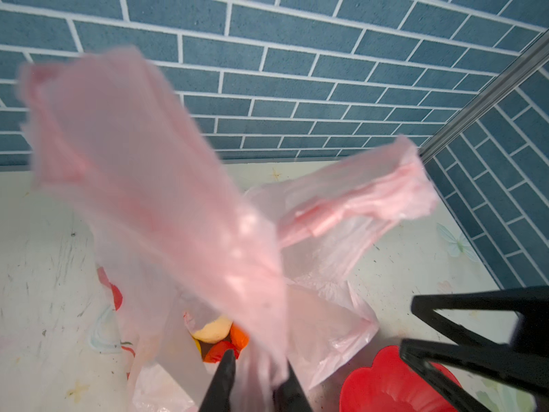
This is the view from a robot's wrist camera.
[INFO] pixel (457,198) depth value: 68.8 centimeters
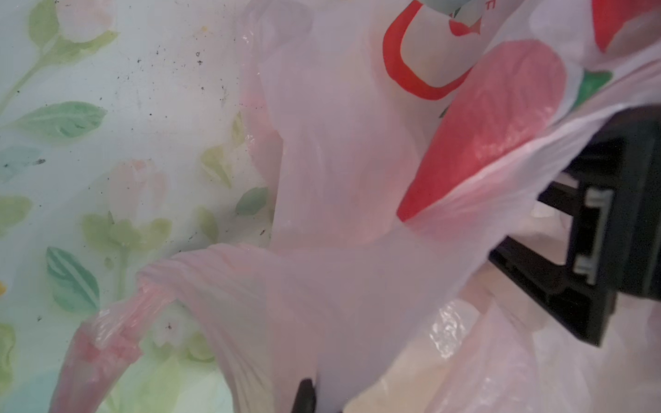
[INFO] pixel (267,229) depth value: 21.7 centimeters
